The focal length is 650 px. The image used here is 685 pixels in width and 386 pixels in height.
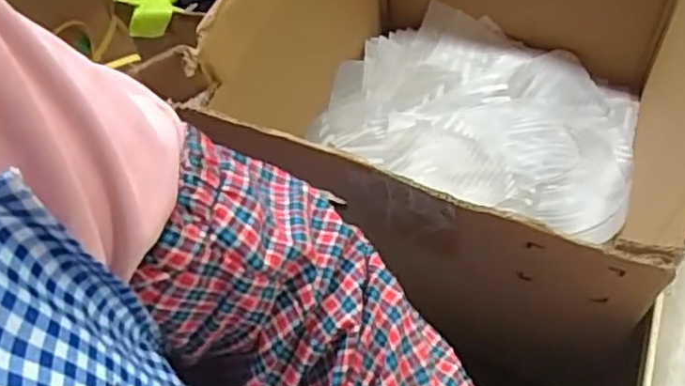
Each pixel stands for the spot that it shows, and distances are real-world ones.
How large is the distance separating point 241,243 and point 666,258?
9.14 inches

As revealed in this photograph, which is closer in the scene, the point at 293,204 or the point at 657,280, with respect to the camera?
the point at 293,204

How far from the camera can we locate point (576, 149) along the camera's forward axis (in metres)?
0.69

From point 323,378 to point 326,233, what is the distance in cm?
6.6

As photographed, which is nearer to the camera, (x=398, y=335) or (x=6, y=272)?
(x=6, y=272)

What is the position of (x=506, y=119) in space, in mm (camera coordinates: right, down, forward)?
(187, -83, 710)

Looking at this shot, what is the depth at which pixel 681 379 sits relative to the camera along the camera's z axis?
39.8 centimetres

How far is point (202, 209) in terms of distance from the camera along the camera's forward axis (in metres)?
0.27

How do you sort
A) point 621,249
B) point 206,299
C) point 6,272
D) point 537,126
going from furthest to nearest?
1. point 537,126
2. point 621,249
3. point 206,299
4. point 6,272

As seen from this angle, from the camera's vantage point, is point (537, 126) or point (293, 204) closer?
point (293, 204)

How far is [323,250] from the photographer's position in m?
0.32

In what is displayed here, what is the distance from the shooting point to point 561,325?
45.5 centimetres

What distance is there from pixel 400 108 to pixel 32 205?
22.82 inches

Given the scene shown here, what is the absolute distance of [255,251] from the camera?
27.8cm

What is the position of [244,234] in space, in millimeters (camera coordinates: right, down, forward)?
(-39, 16, 276)

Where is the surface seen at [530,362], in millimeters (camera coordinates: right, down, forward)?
(153, 134, 524)

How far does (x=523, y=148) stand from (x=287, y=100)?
260 mm

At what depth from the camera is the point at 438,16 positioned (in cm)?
77.8

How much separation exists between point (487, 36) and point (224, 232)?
58.3 centimetres

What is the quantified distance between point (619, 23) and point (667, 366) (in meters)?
0.45

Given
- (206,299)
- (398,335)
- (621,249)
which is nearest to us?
(206,299)

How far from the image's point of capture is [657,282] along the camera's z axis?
1.187ft

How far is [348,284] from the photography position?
1.032 feet
